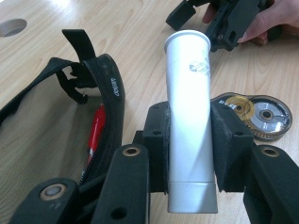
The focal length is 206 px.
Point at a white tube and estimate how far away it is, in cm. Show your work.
Location: (189, 117)
Opposite edges: (184, 30), (193, 211)
Span in the image = sqrt((193 - 184)**2 + (211 - 30)**2) = 181 px
Actual span ~ 8.7 cm
Distance = focal length * actual span / span in the image = 206 * 8.7 / 181 = 9.9 cm
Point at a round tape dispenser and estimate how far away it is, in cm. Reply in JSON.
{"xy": [257, 115], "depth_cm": 20.4}
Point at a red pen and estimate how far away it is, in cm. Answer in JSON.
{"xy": [94, 131], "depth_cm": 20.4}
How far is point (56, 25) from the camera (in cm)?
32.8
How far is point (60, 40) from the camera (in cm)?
30.7
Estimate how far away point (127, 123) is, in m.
0.22
